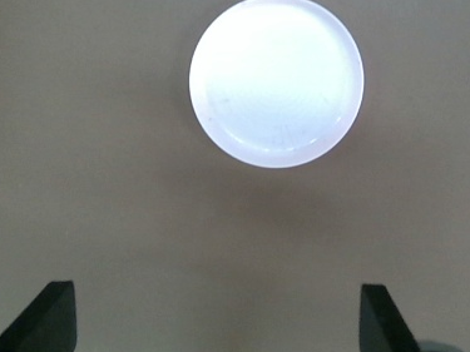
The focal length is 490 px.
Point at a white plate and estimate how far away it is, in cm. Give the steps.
Location: (275, 82)
Edge pixels: (189, 81), (364, 81)
Size in the image = 364 − 189 = 175 px
Actual size ≈ 18.6 cm
Distance from the camera = focal length × actual size / size in the image = 490 × 18.6 / 175 = 52.1 cm
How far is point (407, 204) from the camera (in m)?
0.555
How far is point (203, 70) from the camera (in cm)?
52.5
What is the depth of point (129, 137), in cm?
55.5
